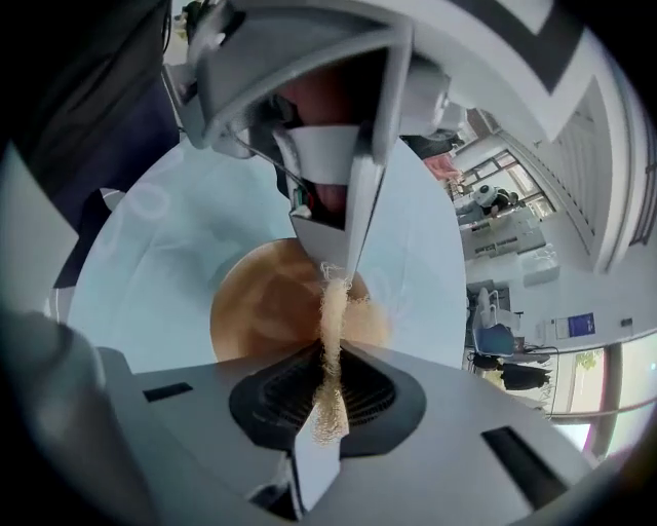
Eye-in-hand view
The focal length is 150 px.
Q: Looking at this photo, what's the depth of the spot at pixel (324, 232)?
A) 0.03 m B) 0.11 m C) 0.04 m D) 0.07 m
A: D)
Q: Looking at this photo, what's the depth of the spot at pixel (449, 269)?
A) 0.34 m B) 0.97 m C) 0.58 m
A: A)
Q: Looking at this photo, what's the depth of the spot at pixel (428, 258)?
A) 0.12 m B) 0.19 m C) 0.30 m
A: C)
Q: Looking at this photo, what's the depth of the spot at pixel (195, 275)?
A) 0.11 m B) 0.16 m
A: A)
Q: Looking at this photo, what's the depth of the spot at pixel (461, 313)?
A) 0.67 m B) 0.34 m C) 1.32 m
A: B)
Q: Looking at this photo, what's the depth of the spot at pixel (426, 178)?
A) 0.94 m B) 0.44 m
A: B)
